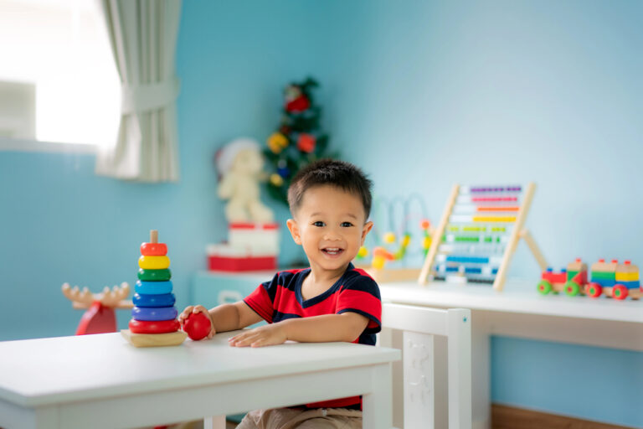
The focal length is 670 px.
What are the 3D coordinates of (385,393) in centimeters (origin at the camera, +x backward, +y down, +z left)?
(-111, 30, -11)

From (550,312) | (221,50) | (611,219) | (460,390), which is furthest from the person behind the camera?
(221,50)

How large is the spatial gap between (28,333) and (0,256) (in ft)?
1.04

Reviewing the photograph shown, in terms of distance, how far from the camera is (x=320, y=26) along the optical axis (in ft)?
11.9

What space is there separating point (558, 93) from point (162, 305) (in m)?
2.00

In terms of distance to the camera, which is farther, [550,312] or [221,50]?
[221,50]

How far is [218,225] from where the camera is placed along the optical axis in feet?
10.8

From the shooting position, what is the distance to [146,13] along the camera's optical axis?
9.34 ft

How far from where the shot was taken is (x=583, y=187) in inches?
100

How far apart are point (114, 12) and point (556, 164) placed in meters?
1.89

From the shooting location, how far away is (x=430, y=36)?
122 inches

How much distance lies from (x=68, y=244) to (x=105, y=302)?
0.58 m

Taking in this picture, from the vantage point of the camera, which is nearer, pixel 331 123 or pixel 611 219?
pixel 611 219

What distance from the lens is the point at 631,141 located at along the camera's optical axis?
242 centimetres

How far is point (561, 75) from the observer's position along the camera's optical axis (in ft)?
8.63

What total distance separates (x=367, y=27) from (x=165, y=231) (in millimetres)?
1432

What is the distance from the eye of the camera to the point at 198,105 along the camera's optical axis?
10.5 feet

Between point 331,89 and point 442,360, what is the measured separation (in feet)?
5.72

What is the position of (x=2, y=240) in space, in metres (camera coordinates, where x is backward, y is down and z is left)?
(-2.55, 0.10, 1.22)

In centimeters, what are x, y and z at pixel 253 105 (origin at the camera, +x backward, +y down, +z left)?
(-343, -56, 35)

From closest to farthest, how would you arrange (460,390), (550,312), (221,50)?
1. (460,390)
2. (550,312)
3. (221,50)

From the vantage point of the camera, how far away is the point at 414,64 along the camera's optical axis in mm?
3164

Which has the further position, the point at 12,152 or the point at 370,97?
the point at 370,97
